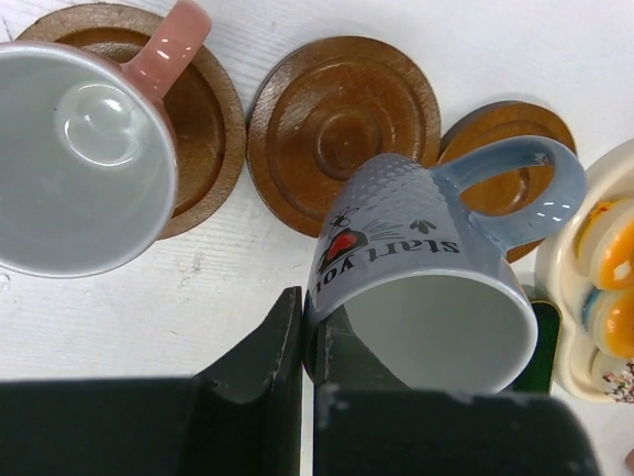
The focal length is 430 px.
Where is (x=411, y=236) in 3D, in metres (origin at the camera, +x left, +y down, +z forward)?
(-0.026, 0.000, 0.117)

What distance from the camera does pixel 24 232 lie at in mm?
140

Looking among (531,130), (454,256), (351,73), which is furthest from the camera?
(531,130)

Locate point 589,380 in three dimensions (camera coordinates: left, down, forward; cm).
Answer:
(-24.4, 12.8, 37.3)

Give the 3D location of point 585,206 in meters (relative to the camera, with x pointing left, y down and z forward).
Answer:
(-0.180, -0.021, 0.284)

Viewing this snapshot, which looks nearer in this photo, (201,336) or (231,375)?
(231,375)

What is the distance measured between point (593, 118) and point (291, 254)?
0.214 meters

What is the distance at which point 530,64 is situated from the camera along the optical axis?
25.0 cm

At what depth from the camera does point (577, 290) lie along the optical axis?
0.330 m

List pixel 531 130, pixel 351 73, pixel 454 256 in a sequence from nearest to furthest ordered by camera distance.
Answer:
pixel 454 256, pixel 351 73, pixel 531 130

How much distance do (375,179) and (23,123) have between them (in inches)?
5.25

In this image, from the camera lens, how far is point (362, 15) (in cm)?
21.8

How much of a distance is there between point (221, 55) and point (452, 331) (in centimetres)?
16.4

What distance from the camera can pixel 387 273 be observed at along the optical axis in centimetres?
10.5

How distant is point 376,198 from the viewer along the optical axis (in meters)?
0.142

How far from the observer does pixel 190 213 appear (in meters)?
0.227

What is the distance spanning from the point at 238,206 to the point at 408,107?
0.351ft

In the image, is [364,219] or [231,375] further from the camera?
[364,219]

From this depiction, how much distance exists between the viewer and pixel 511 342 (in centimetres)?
12.9

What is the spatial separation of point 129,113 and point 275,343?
0.164 m

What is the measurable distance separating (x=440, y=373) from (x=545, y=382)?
252 millimetres

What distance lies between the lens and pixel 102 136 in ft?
0.694

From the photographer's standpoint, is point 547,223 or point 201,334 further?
point 201,334
